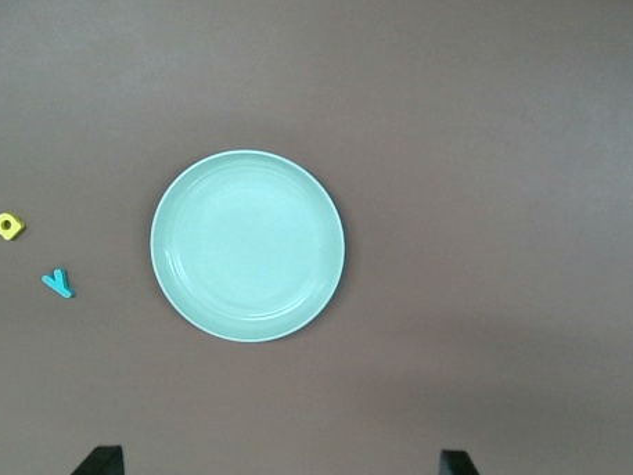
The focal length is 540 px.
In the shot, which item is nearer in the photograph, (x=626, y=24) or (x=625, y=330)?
(x=626, y=24)

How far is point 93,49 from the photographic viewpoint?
55.1 cm

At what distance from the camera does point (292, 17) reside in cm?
54.5

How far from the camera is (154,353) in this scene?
0.594m

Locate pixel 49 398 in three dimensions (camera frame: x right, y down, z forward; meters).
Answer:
(-0.305, 0.184, 0.602)

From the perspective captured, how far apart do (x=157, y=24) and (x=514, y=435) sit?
23.19 inches

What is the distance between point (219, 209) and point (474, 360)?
1.065 feet

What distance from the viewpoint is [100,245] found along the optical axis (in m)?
0.578

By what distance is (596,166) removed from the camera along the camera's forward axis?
0.561 meters

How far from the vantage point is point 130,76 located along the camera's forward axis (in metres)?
0.554

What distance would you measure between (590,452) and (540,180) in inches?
12.68

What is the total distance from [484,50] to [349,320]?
0.312 metres

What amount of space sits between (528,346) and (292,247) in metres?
0.284

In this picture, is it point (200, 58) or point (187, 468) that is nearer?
point (200, 58)

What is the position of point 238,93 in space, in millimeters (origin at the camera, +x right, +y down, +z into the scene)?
(-79, -146, 555)

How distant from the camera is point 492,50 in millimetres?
547

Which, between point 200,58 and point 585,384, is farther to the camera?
point 585,384

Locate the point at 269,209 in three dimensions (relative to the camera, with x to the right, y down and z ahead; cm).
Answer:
(-4.9, -2.8, 56.4)

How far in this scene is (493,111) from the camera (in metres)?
0.555

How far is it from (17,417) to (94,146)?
0.326 m

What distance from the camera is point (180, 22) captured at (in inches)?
21.51
